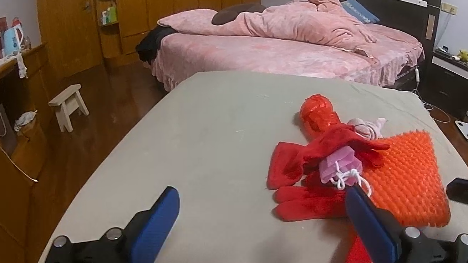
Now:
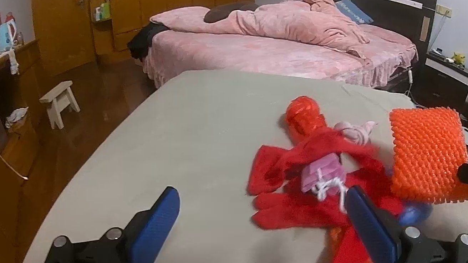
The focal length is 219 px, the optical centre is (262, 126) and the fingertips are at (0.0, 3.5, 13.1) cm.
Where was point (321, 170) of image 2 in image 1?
[338, 162]
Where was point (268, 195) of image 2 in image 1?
[287, 188]
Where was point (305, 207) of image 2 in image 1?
[324, 199]
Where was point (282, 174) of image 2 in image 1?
[301, 168]
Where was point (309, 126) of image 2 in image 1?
[324, 123]
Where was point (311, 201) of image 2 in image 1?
[329, 192]
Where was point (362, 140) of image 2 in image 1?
[374, 136]
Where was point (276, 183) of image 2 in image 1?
[296, 177]
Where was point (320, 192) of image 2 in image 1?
[339, 182]
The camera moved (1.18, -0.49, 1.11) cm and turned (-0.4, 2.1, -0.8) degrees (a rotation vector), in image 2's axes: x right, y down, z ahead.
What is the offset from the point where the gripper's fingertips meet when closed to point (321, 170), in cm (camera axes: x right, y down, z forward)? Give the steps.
Same point in image 1: (338, 162)
Lens distortion: small
With the camera's turn undone = (338, 162) rotated by (0.4, -2.1, 0.8) degrees = (329, 161)
Disparity in y = 161 - 170 = -9 px, too small to triangulate
Depth: about 19.3 cm
Right of the camera: about 5.4 cm
Down from the camera: about 4.0 cm
From the fingertips = (right, down, depth) - fingertips = (5.4, 4.0, 19.3) - (0.0, 3.5, 13.1) = (5.4, 0.5, 6.2) cm
If I closed now, would that point be between the fingertips? no
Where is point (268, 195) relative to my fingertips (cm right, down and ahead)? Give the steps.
Same point in image 1: (287, 188)
Lens distortion: too large to triangulate
Depth: about 21.1 cm
Right of the camera: about 0.5 cm
Down from the camera: about 6.9 cm
From the fingertips = (right, down, depth) - fingertips = (0.5, 6.9, 21.1) - (0.0, 3.5, 13.1) = (0.5, 3.4, 8.0) cm
If I closed now, would that point be between the fingertips? no
